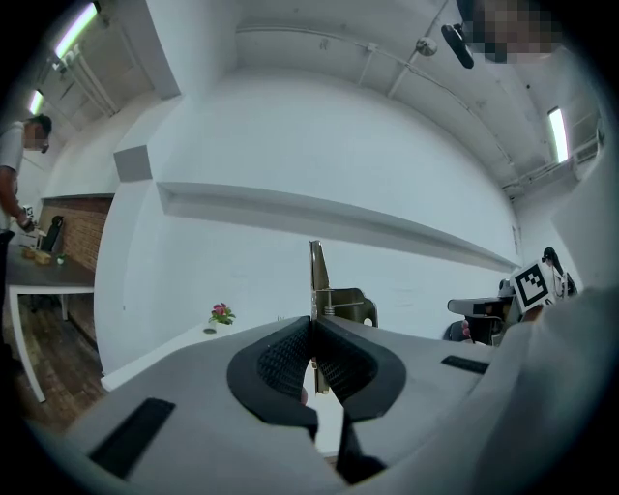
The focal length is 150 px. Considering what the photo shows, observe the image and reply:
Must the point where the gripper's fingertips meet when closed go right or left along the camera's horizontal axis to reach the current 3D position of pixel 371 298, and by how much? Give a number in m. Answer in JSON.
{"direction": "right", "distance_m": 0.381}

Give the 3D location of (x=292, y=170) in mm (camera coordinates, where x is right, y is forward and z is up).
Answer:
(-97, 739, 415)

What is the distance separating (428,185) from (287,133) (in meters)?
1.116

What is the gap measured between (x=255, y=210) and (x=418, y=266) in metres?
1.211

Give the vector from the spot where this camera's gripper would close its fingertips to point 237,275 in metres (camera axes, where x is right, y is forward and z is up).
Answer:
(-0.413, 0.645, -0.104)

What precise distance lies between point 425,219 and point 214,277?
1.379 metres

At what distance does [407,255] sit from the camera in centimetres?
95.6

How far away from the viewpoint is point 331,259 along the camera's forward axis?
858 mm

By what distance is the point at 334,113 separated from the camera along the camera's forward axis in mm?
897

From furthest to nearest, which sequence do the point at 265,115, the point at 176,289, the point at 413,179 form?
the point at 413,179
the point at 265,115
the point at 176,289

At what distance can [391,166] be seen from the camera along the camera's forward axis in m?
0.875

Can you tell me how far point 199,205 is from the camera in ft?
2.562

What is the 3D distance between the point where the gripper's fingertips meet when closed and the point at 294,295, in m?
0.719

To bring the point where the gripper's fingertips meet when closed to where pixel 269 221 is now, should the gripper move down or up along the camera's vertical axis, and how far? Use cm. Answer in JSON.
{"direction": "up", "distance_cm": 20.1}

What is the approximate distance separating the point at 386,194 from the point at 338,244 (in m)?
0.428

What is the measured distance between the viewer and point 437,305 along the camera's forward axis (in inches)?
37.12

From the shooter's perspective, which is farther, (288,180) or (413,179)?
(413,179)

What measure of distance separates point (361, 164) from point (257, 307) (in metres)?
1.054

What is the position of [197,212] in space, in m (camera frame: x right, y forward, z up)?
(-0.706, 0.773, 0.218)

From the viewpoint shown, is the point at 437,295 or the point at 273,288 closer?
the point at 273,288

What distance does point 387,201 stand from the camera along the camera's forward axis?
2.647 feet

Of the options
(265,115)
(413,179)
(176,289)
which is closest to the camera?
(176,289)

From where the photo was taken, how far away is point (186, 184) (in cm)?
64.9

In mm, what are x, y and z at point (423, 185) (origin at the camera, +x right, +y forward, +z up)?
(860, 907, 473)

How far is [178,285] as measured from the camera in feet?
2.238

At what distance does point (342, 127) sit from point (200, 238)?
3.991 ft

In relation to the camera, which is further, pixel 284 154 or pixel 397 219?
pixel 397 219
